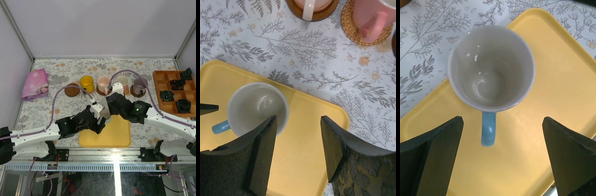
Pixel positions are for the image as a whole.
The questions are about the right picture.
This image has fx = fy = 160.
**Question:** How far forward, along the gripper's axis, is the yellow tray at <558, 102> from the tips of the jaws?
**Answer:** 8.0 cm

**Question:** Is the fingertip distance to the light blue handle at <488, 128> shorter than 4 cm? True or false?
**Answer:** true

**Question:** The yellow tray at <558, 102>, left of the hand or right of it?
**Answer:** right

